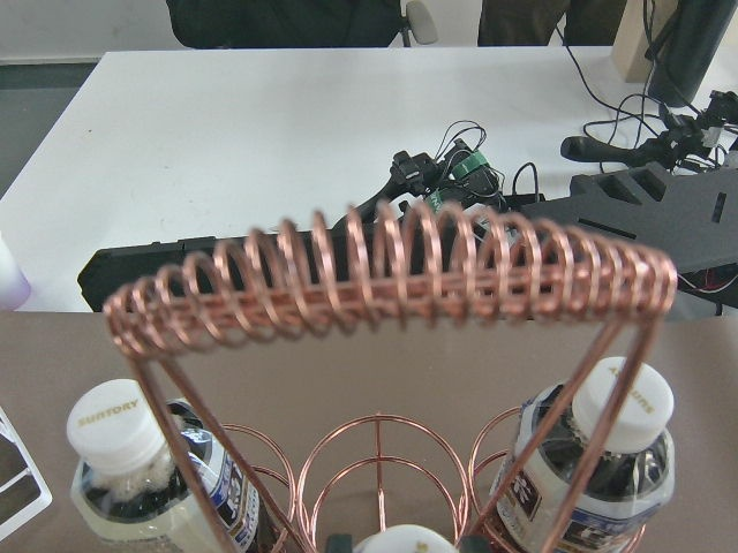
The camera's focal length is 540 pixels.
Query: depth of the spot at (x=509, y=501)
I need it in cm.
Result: It's roughly 24.9 cm from the lens.
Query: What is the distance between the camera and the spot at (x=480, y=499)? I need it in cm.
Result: 36.9 cm from the camera.
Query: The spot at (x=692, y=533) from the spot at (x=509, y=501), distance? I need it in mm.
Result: Approximately 195 mm.
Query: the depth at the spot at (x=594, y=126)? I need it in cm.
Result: Somewhere near 83.3 cm.
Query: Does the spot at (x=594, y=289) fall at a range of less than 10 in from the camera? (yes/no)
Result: Yes.
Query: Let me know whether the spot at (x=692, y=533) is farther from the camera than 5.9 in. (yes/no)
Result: Yes.
